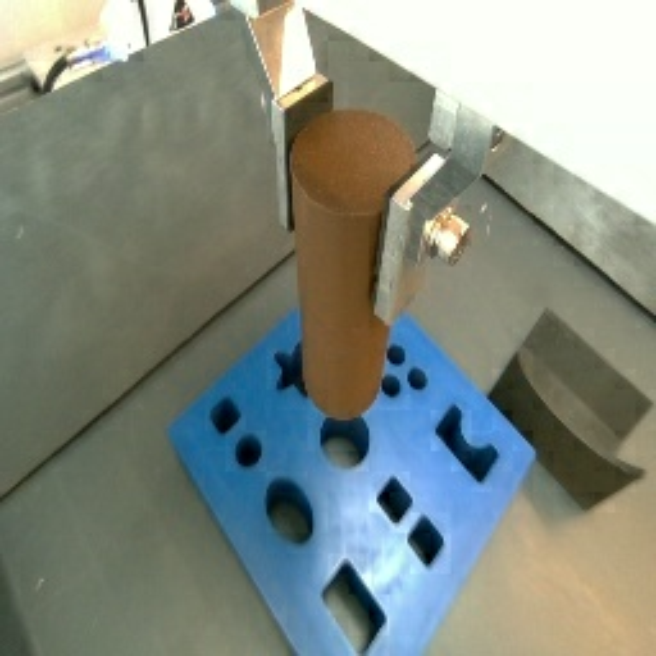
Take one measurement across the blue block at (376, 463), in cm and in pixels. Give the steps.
Real size ≈ 23.0 cm
Edge pixels: (251, 578), (467, 381)
Apparent size = √((467 - 251)² + (578 - 381)²) = 292 px
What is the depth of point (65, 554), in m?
0.341
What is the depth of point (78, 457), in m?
0.376
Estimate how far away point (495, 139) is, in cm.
9.7
